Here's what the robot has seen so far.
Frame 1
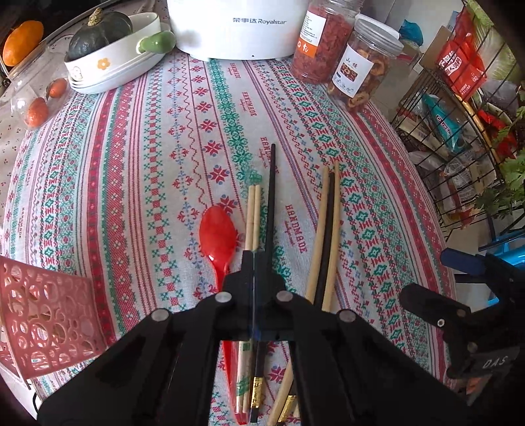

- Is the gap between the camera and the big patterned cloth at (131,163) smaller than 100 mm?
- No
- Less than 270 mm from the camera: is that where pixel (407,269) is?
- Yes
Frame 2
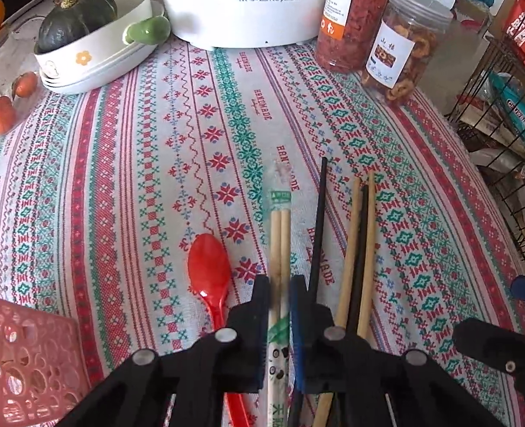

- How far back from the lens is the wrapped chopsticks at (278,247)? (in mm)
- 125 mm
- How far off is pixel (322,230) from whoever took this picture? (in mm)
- 174 mm
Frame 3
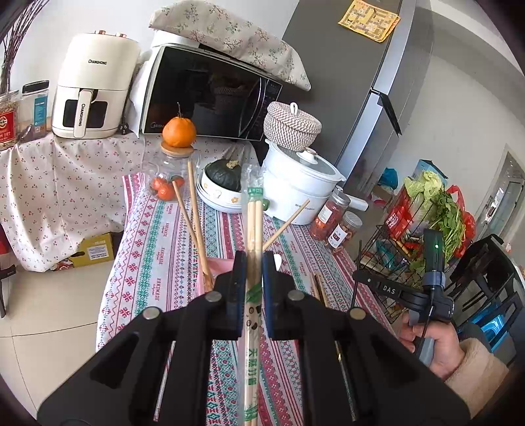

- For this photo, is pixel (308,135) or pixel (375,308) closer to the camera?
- Pixel (375,308)
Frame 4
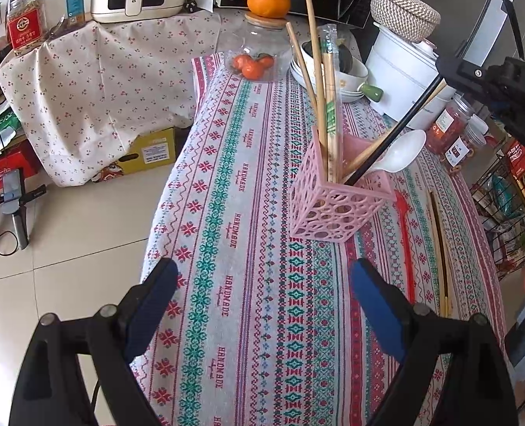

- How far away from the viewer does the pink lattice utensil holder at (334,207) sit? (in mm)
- 205 mm
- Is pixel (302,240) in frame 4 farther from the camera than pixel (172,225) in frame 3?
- No
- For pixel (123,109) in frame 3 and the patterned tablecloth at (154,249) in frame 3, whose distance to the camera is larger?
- Pixel (123,109) in frame 3
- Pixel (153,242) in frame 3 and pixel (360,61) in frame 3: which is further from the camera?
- Pixel (360,61) in frame 3
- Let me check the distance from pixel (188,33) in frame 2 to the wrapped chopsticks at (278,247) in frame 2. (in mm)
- 259 mm
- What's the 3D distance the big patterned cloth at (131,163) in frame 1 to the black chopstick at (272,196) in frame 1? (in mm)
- 132 mm
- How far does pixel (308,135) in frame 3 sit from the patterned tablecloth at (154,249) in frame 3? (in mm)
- 463 mm
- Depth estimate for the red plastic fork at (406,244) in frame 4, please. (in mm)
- 280 mm
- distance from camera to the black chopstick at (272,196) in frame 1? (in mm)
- 162 mm
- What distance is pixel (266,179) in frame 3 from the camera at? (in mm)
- 543 mm
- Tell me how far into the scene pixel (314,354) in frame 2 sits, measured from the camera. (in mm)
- 70 mm
